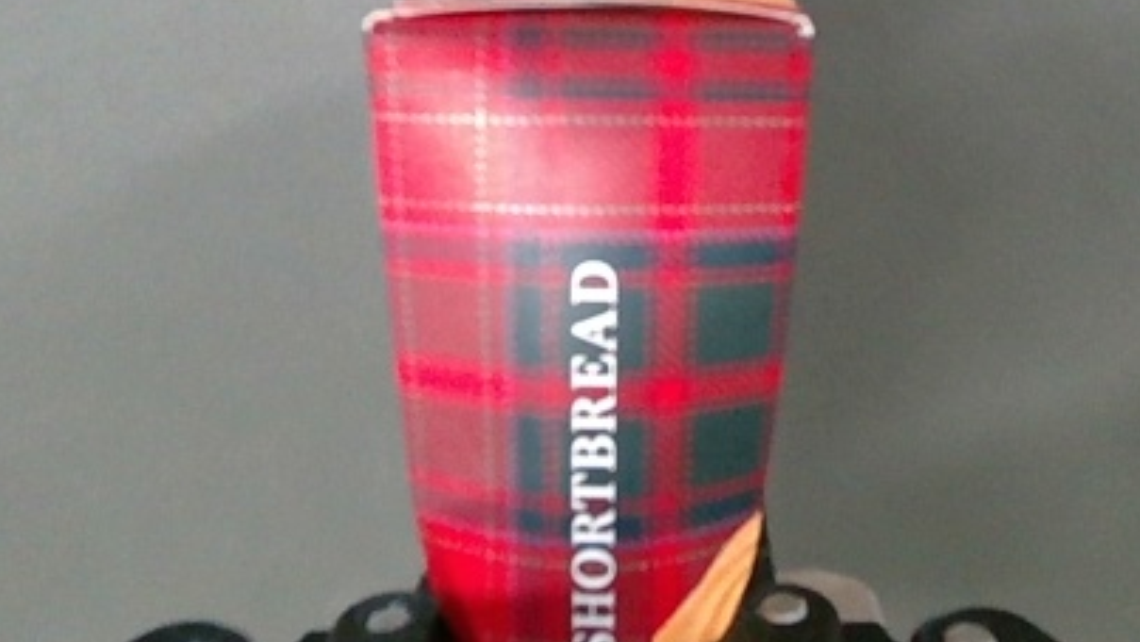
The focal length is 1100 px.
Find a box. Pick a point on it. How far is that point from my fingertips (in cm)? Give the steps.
Where the fingertips would meet: pixel (602, 513), depth ≈ 16.3 cm
Box: pixel (592, 97), depth ≈ 10.0 cm
Forward = object depth - fingertip depth = 10.0 - 16.3 = -6.3 cm
Right of the fingertips ≈ 0.4 cm
Down from the fingertips ≈ -5.8 cm
Total distance = √(forward² + right² + down²) = √((-6.3)² + 0.4² + (-5.8)²) = 8.6 cm
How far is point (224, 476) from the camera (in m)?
0.35
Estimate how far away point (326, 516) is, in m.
0.36
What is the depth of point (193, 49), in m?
0.31
